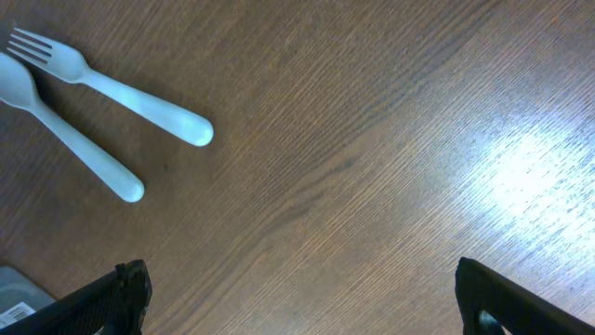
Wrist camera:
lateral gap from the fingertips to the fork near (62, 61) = 7 in to the left
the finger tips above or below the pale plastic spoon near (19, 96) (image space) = below
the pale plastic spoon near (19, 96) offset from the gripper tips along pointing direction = 6 in
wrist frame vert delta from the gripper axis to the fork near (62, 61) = 2 in up
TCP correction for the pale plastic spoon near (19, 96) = 8 in to the left, 1 in up
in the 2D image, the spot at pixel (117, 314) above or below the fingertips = below
